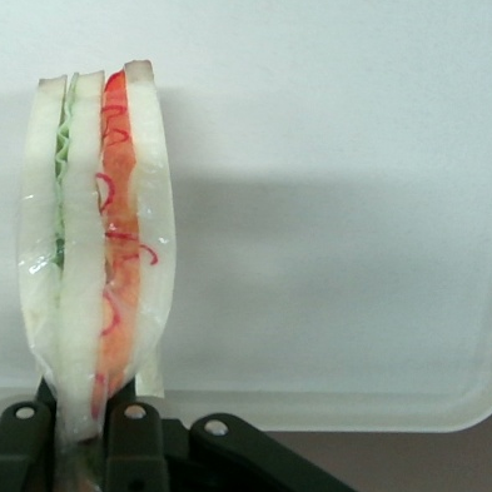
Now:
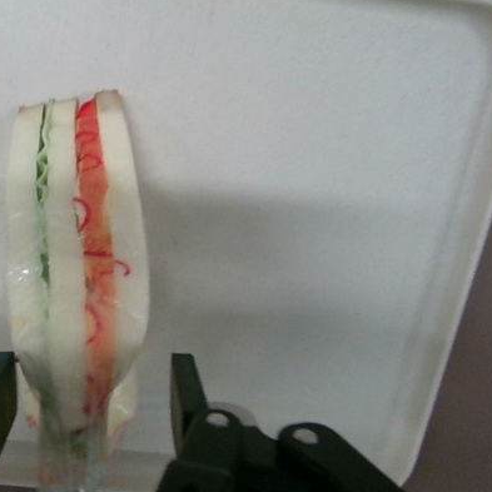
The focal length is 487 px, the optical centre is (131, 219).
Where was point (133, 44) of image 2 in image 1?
[214, 9]
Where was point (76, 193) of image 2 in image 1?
moved
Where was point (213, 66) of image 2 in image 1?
[290, 21]
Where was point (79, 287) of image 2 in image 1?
moved
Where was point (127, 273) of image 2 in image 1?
moved
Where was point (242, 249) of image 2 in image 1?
[328, 192]
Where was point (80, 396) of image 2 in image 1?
moved
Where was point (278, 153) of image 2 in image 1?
[357, 97]
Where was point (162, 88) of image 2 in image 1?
[243, 47]
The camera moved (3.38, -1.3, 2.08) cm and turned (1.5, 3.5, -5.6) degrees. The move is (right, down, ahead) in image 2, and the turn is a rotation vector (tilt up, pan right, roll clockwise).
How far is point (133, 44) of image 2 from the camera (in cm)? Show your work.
Match in image 1: (214, 9)
Lens distortion: small
Without the rotation = (214, 9) rotated by (-1.5, -3.5, 5.6) degrees = (202, 33)
Parallax in x = 202 - 133 = 69 px
Pixels from centre = 202 - 131 = 71 px
Depth = (focal length * move right - pixels from centre * move ahead) / parallax = (487 * 3.38 - 71 * 2.08) / 69 = (1646.06 - 147.68) / 69 = 1498.38 / 69 = 21.7 cm
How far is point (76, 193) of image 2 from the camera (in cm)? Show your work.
Match in image 1: it moved, so can't triangulate
Depth by eye: about 16.7 cm
